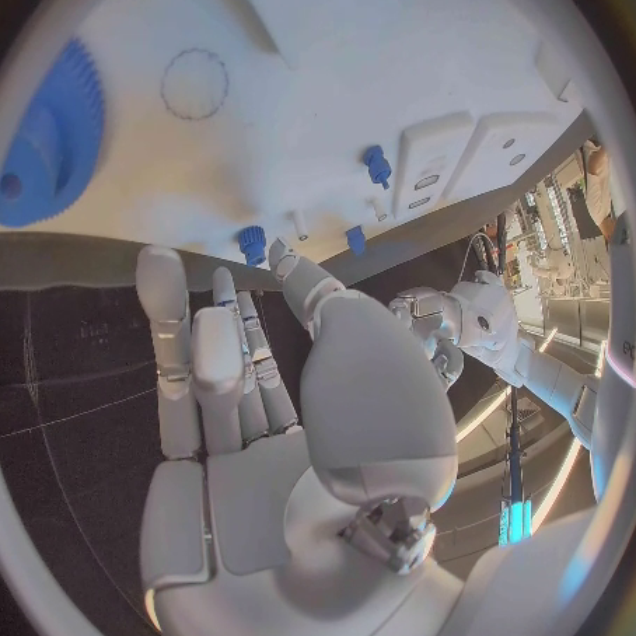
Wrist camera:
Query: depth of pixel 252,216
Result: roughly 122 mm
Query: Checking: how far is pixel 139,243 from my camera right now?
Result: roughly 84 mm
Query: camera to pixel 224,184 distance pls
Result: roughly 85 mm
Query: Does pixel 387,233 fall at a range of less than 400 mm from the camera? True or false?
Result: true
Query: Compute the norm of the vector from pixel 192,133 to pixel 224,184.
Result: roughly 34 mm
Query: So how far away from us is pixel 192,133 in this picture?
Result: roughly 51 mm
Query: Straight-line distance, pixel 139,243 to pixel 252,216?
Result: roughly 81 mm
Query: Work out how far pixel 450,203 is from the camera's viewpoint.
Result: roughly 209 mm
